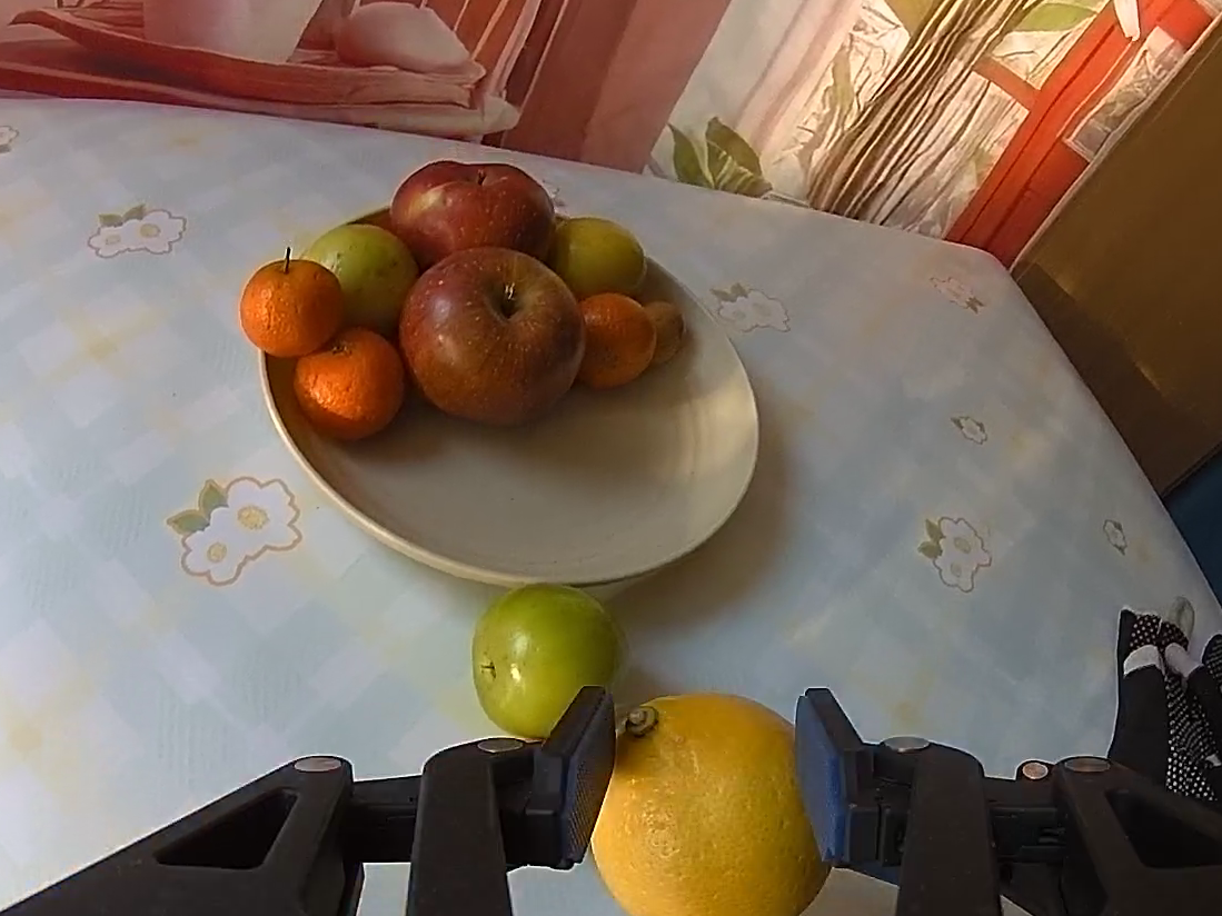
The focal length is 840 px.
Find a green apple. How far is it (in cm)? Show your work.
Pixel: (543, 640)
Endpoints: (480, 702), (600, 603)
Apparent size = √((600 - 480)² + (702 - 603)²) = 156 px
True size ≈ 4.5 cm
Depth = focal length · true size / apparent size = 840 · 4.5 / 156 = 24.2 cm
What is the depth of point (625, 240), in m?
0.343
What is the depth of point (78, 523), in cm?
21.7
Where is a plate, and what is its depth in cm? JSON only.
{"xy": [605, 489], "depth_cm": 31.5}
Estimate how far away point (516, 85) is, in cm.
51.1
